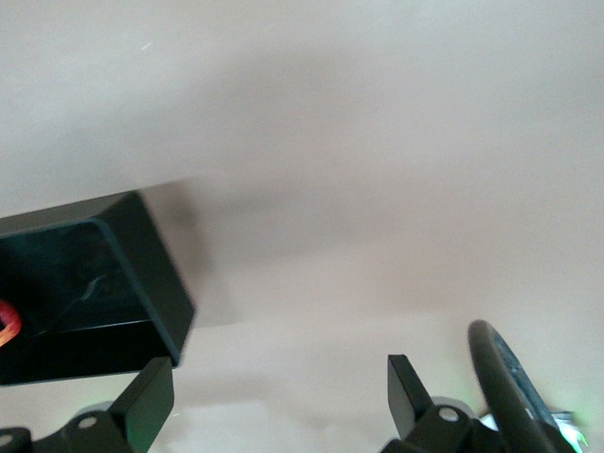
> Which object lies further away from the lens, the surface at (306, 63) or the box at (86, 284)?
box at (86, 284)
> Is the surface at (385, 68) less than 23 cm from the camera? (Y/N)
N.
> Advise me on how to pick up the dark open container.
Grip it by one rim wall.
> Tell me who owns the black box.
I can't tell who owns it from the photo.
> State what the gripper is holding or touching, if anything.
Nothing clearly held; a finger may be touching the black box.
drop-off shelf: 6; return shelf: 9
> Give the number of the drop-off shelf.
The drop-off shelf is number 6.
